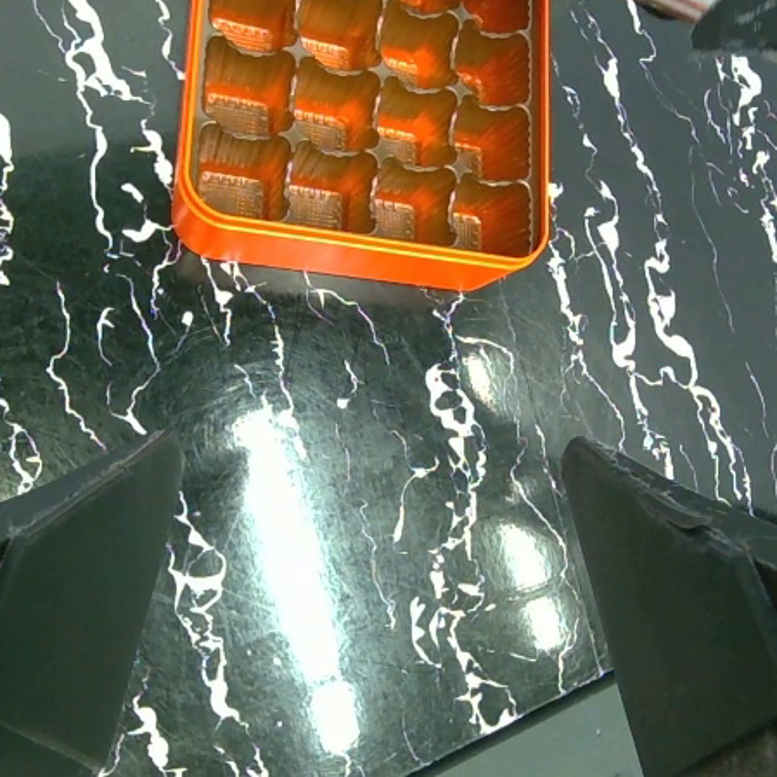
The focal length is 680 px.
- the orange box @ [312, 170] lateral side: Left
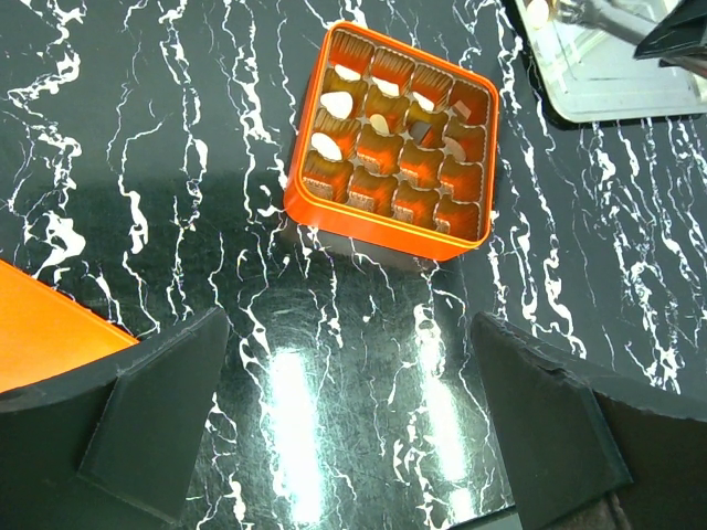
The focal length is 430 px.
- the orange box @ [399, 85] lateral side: Right
